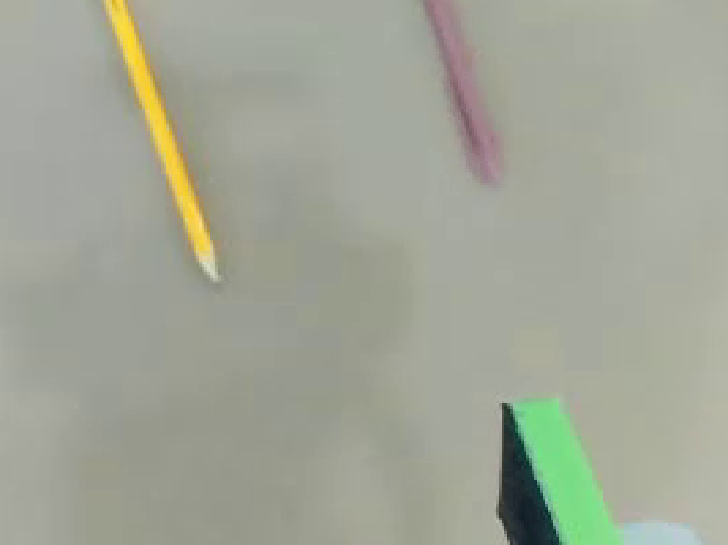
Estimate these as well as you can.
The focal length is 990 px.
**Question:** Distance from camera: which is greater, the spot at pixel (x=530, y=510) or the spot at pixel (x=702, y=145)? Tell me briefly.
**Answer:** The spot at pixel (x=702, y=145) is the farther one.

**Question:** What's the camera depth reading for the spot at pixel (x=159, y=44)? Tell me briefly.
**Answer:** Depth: 15.9 inches.

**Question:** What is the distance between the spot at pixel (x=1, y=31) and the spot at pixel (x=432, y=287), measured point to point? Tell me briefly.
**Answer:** Estimated: 8.5 inches.

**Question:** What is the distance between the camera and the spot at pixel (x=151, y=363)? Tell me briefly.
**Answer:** It's 16.3 inches away.

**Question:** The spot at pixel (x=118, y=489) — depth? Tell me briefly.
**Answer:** About 16.4 inches from the camera.

